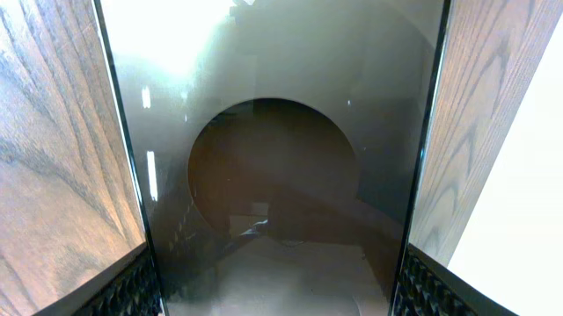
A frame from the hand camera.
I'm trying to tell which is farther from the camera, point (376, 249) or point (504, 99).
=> Point (504, 99).
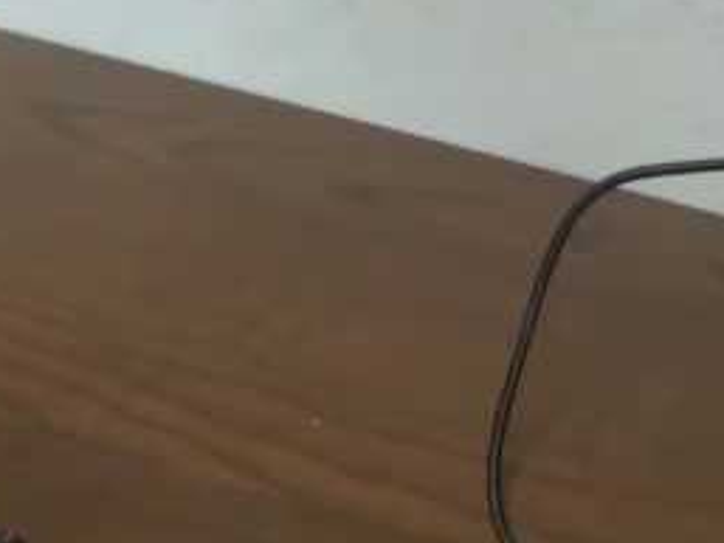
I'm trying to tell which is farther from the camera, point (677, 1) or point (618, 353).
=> Point (677, 1).
